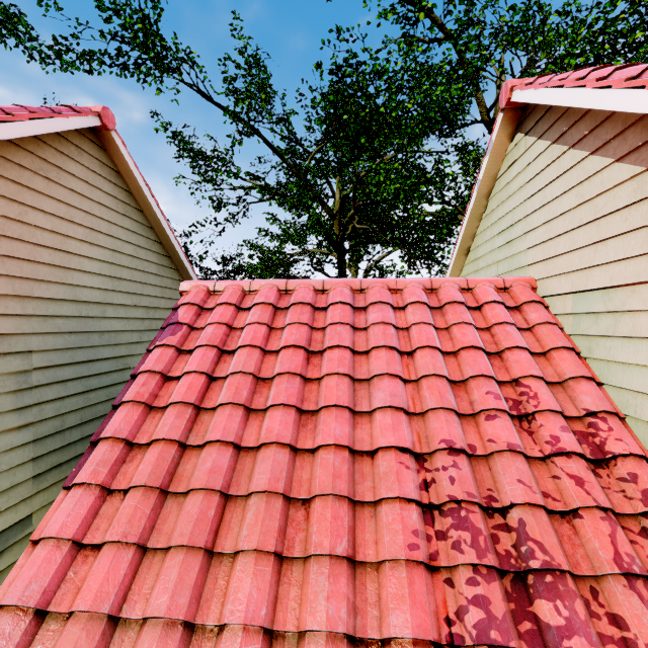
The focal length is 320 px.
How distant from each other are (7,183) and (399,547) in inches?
239

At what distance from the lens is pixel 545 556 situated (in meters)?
2.32

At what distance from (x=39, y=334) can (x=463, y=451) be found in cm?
567

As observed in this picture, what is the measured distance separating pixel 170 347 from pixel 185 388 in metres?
0.78

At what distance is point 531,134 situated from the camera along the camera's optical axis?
478cm

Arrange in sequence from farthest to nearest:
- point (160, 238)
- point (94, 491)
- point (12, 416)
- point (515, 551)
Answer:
1. point (160, 238)
2. point (12, 416)
3. point (94, 491)
4. point (515, 551)

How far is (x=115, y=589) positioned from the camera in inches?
92.4

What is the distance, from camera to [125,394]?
12.1ft

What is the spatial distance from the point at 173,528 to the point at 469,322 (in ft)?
12.4

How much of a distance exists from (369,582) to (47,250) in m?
5.78

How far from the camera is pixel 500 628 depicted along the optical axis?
207cm

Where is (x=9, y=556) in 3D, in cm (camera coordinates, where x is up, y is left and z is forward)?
(-302, 409, 421)

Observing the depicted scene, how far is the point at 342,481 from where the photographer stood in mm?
2791

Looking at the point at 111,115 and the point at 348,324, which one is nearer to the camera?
the point at 348,324

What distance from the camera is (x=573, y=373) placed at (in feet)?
11.3

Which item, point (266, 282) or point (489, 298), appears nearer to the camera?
point (489, 298)

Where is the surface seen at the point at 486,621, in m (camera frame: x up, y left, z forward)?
(-1.92, -1.05, 2.09)

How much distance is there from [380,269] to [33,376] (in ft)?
125

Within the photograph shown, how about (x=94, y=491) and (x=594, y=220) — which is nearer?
(x=94, y=491)

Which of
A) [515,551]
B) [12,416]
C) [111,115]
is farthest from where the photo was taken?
[111,115]

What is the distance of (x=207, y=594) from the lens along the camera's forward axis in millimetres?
2348

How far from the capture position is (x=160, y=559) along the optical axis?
99.8 inches

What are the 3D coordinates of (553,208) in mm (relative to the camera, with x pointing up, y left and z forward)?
(1518, -3003, 4242)
